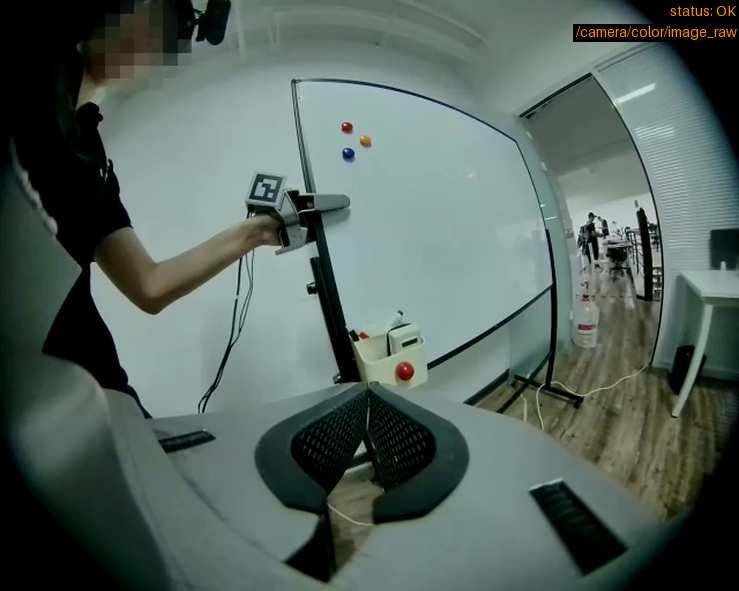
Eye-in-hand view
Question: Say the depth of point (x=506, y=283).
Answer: 0.525 meters

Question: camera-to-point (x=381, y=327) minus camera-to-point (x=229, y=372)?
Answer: -0.225 meters

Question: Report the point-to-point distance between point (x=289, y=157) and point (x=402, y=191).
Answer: 0.672 meters

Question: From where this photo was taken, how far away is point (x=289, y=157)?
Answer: 0.659 meters

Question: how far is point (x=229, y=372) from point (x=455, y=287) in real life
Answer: 0.950 meters

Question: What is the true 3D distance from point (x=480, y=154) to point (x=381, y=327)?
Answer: 0.719 meters

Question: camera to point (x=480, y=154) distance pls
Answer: 0.481 meters

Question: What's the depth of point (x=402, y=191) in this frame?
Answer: 0.390 meters

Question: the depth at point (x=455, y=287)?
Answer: 0.451 meters

